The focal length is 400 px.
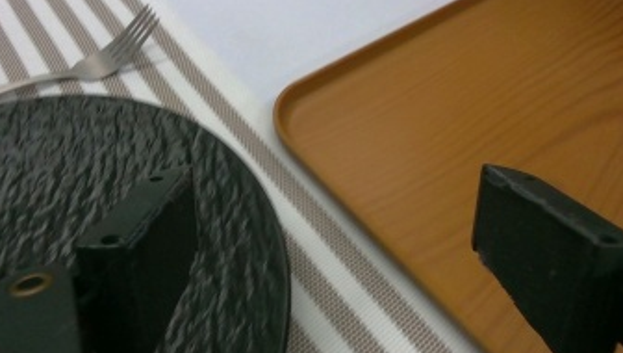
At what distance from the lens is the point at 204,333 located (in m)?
0.16

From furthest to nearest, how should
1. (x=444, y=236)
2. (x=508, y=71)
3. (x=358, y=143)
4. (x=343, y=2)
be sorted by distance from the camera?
(x=343, y=2), (x=508, y=71), (x=358, y=143), (x=444, y=236)

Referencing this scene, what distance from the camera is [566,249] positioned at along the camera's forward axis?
0.07m

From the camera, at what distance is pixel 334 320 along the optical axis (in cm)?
17.8

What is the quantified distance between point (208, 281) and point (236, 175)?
0.05 meters

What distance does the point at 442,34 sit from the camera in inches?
11.94

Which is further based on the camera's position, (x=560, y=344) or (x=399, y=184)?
(x=399, y=184)

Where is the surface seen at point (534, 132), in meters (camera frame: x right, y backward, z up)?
(0.141, -0.255, 0.028)

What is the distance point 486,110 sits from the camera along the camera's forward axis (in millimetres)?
262

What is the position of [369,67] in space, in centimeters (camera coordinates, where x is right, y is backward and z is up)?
(4.0, -27.2, 7.4)

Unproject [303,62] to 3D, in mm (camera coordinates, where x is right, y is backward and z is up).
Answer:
(-6, -276, 79)

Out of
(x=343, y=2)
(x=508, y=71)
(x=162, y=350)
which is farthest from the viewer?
(x=343, y=2)

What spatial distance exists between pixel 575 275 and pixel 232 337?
0.12m

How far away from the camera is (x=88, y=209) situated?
0.19 m

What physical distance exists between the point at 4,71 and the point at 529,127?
0.33m

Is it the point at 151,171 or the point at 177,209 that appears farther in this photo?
the point at 151,171

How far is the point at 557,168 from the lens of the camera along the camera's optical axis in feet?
0.79

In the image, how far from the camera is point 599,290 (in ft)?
0.22

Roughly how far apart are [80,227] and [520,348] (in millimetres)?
203

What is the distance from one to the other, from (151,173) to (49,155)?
5.0 cm

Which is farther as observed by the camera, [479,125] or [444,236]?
[479,125]

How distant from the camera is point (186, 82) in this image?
253 mm
